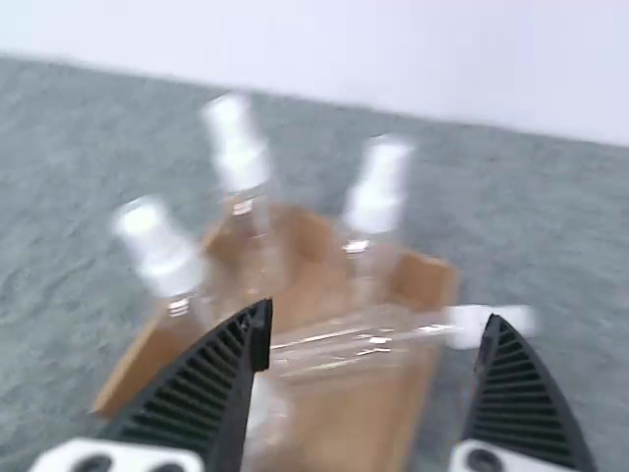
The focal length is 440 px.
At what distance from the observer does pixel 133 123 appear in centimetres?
51.7

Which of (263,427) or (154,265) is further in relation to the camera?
(263,427)

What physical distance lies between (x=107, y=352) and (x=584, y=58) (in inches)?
20.59

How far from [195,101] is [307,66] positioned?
0.471ft

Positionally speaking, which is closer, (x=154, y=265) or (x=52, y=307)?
(x=154, y=265)

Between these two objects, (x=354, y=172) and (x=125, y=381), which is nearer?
(x=125, y=381)

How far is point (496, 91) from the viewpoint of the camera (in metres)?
0.50

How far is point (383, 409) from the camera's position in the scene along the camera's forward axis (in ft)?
1.09

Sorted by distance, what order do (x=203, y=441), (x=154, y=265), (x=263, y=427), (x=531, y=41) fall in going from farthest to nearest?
(x=531, y=41) → (x=263, y=427) → (x=154, y=265) → (x=203, y=441)

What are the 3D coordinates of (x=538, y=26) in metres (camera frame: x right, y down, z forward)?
(0.210, -0.205, 0.433)

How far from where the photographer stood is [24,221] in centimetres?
43.2

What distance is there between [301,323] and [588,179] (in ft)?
1.15

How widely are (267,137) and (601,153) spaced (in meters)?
0.38

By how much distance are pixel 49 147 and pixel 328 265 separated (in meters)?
0.35

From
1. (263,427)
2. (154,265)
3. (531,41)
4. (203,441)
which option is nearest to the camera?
(203,441)

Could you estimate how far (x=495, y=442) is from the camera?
0.276 feet

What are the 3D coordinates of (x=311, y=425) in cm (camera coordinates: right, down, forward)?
(-0.8, 13.7, 32.4)

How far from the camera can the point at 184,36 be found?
509mm

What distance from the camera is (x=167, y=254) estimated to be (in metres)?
0.21

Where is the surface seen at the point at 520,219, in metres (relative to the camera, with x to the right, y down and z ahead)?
(0.199, -0.017, 0.447)

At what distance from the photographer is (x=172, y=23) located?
49.8 centimetres

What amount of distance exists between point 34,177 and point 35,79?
175mm

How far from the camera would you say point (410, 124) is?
1.718ft
